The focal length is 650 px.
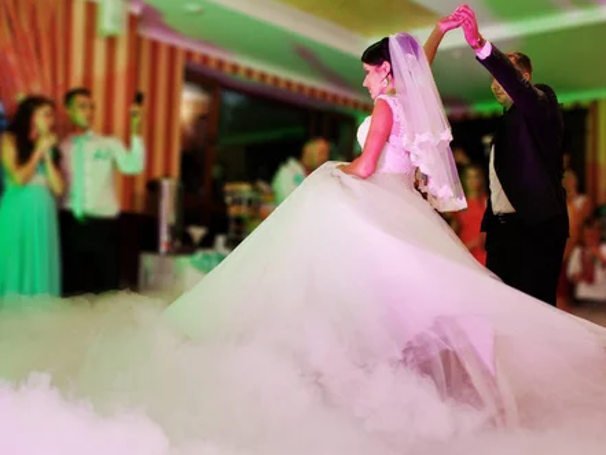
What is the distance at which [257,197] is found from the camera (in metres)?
5.75

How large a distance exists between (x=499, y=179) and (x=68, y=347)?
1.87 meters

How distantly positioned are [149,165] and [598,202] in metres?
4.67

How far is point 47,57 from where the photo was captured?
4.45m

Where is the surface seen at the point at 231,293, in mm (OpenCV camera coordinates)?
(-259, 239, 2362)

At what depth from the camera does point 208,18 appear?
205 inches

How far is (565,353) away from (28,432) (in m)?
1.65

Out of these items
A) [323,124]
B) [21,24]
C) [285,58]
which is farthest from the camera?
[323,124]

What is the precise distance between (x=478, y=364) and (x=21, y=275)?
303cm

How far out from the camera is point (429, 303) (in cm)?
215

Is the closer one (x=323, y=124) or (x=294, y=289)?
(x=294, y=289)

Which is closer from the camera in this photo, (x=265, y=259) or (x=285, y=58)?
(x=265, y=259)

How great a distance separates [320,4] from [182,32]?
1200 millimetres

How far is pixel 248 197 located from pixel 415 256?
12.0 ft

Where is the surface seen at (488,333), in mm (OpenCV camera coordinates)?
(600, 343, 2119)

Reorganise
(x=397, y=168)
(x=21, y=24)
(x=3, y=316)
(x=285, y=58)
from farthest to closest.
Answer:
(x=285, y=58) > (x=21, y=24) > (x=3, y=316) > (x=397, y=168)

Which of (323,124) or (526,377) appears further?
(323,124)

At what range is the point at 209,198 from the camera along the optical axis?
616 cm

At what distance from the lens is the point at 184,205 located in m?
5.96

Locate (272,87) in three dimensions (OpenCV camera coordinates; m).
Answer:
(-0.31, -1.44, 6.76)

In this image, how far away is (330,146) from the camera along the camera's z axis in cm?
726

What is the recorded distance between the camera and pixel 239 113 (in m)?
6.76

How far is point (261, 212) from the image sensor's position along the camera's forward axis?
5694 millimetres
